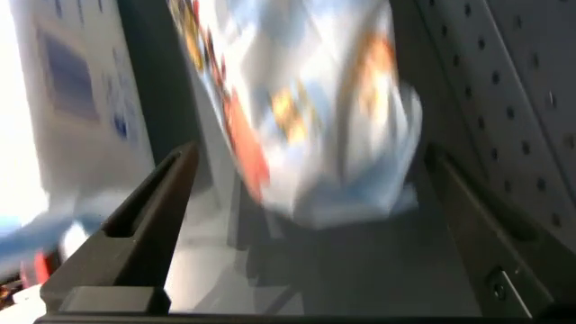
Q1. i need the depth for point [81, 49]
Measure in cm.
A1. 11 centimetres, roughly.

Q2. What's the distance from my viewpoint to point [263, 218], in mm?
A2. 194 millimetres or so.

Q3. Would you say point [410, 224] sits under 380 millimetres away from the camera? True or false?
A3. true

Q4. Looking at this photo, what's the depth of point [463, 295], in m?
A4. About 0.21 metres from the camera.

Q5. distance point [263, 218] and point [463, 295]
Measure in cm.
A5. Approximately 16 centimetres.

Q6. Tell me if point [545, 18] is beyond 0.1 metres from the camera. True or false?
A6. true

